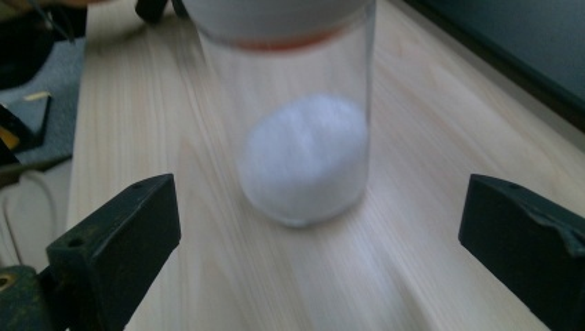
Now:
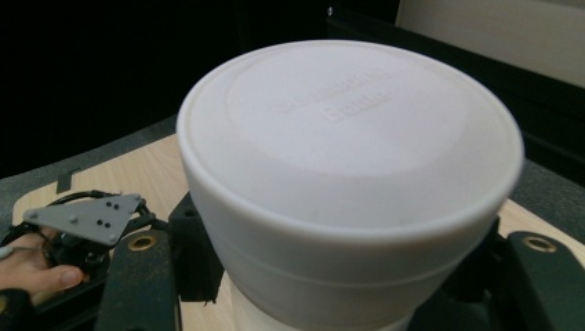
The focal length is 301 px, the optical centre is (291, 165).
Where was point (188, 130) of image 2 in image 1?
moved
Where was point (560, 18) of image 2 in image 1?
out of view
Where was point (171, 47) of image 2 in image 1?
out of view
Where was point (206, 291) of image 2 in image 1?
moved
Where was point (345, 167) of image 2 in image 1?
out of view
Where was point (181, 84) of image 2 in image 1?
out of view
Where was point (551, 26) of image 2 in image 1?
out of view
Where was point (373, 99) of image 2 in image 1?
out of view
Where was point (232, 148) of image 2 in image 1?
out of view
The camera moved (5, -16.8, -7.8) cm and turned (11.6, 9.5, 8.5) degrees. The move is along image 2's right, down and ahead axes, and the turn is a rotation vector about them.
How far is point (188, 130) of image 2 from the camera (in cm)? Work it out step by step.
Match in image 1: it moved, so can't triangulate
Depth by eye ≈ 5.9 cm
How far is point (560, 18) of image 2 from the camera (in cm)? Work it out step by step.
Match in image 1: out of view, so can't triangulate
Depth by eye ≈ 108.5 cm
